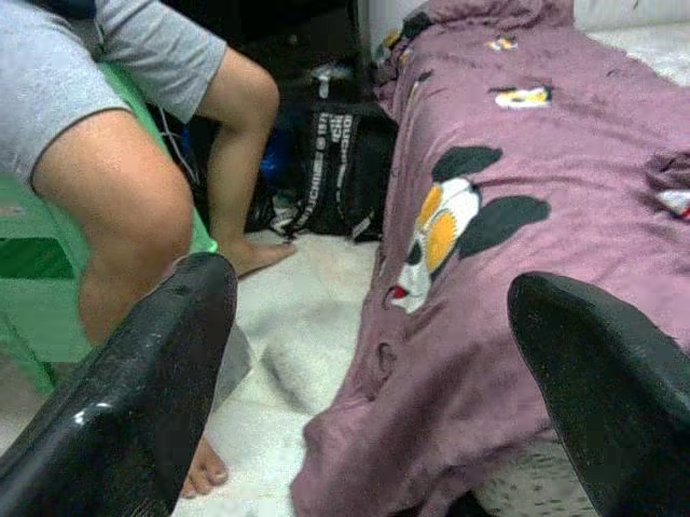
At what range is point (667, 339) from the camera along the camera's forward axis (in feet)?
0.219

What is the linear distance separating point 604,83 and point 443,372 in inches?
28.50

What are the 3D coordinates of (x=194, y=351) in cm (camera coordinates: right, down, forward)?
(-2.6, 1.6, 7.5)

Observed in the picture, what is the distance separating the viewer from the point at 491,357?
1.095 feet

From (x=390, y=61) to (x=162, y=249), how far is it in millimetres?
1160

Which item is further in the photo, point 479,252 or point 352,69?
point 352,69

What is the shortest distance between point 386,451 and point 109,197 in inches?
15.42

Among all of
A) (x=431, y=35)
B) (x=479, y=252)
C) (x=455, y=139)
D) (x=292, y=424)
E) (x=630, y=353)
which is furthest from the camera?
(x=431, y=35)

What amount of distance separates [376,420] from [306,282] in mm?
670

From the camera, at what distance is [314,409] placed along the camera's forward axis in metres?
0.807

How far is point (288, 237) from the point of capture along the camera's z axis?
50.41 inches

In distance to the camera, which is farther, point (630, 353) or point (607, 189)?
point (607, 189)

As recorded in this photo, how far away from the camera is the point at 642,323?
7.1cm

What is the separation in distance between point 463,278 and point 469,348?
8.7 cm

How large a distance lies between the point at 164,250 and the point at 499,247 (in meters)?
0.355

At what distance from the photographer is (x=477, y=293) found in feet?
1.238

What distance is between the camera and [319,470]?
63.2 centimetres

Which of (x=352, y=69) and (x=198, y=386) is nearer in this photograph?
(x=198, y=386)

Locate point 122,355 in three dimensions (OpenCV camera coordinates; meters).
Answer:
(-0.032, 0.014, 0.062)

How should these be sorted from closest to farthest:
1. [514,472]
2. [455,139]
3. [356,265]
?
[514,472]
[455,139]
[356,265]

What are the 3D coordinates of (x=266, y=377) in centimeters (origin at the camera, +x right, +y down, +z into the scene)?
(-15.9, 24.4, 87.8)

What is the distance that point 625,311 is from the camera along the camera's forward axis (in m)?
0.074

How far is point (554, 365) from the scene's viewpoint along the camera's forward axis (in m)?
0.086
